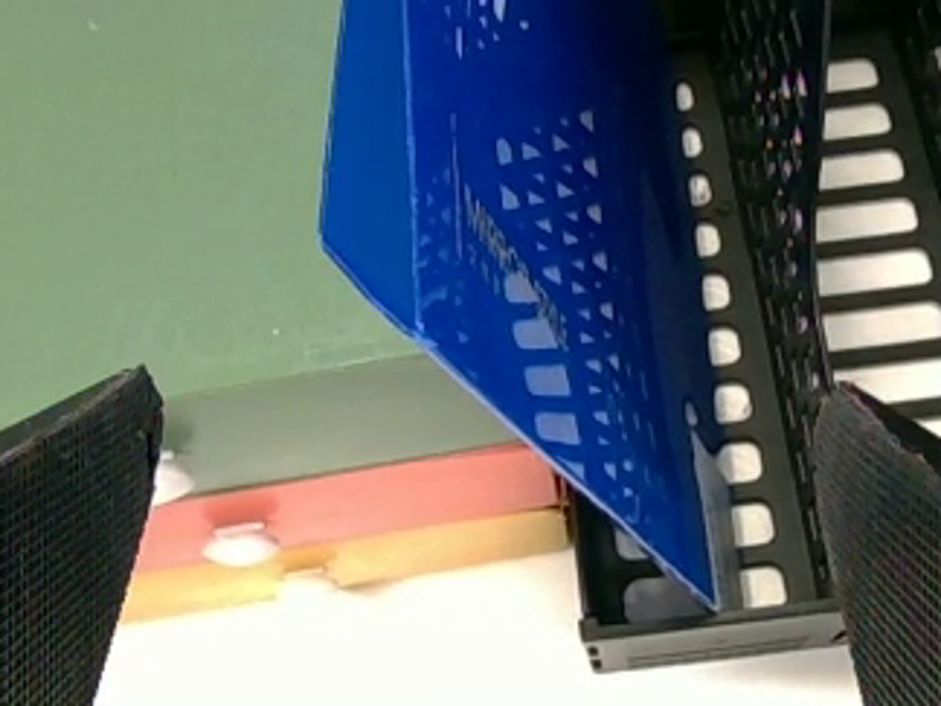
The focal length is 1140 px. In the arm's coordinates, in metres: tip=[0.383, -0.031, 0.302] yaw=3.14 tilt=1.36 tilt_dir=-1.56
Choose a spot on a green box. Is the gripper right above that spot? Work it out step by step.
Green box: at (39, 108)
Spot straight below the gripper: (577, 685)
Offset right in the image ≈ -0.115 m
Offset up in the image ≈ 0.101 m
Image right, in the arm's axes = (cos(yaw), sin(yaw)) = (cos(3.14), sin(3.14)) = (-1.000, 0.002)
Image up, in the arm's axes = (-sin(yaw), cos(yaw)) = (-0.002, -1.000)
Move = offset right · image right + offset up · image up = -0.115 · (-1.000, 0.002) + 0.101 · (-0.002, -1.000) = (0.115, -0.101) m
Target = tip + move = (0.383, -0.031) + (0.115, -0.101) = (0.498, -0.132) m
Distance to move = √(0.115² + (-0.101)²) = 0.153 m
Lined up (within 0.02 m)? 0.153 ≥ 0.02, so no
